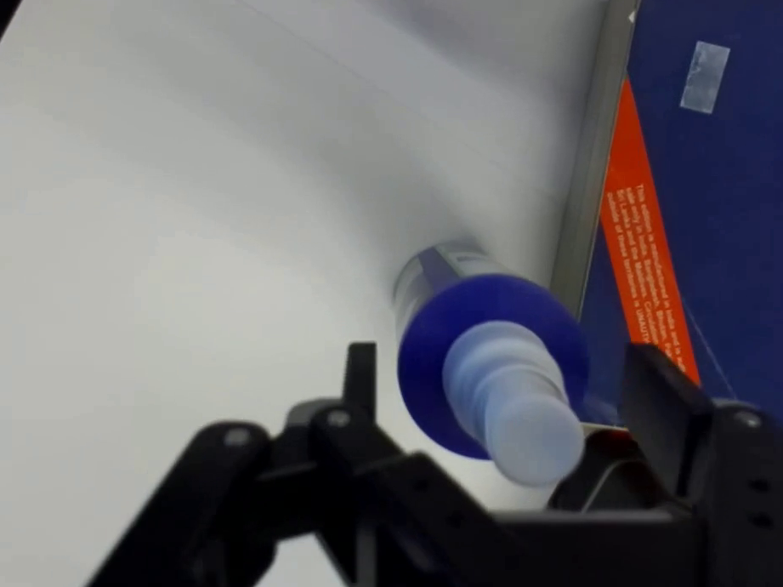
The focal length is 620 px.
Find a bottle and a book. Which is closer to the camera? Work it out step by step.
Bottle: at (490, 339), depth ≈ 15.3 cm
Book: at (747, 258), depth ≈ 25.8 cm
Depths: 15.3 < 25.8
Closer: bottle
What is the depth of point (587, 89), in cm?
29.2
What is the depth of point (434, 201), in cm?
30.1
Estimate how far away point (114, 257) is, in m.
0.307
